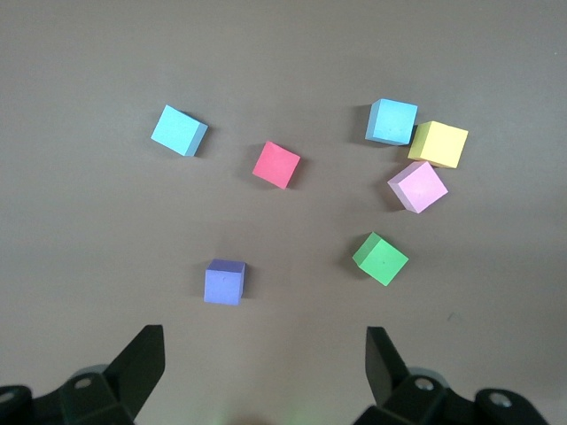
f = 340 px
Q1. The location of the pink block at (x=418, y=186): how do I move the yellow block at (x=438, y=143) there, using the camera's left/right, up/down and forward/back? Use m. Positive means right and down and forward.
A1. [-0.027, 0.067, 0.013]

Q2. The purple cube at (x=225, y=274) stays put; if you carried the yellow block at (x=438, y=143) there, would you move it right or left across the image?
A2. left

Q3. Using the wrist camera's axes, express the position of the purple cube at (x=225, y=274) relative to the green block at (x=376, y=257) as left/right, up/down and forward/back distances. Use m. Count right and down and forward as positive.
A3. [-0.255, 0.030, 0.010]

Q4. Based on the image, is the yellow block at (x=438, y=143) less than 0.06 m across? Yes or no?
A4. No

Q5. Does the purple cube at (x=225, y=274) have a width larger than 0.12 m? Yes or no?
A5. No

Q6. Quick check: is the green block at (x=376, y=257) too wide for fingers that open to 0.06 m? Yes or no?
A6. Yes

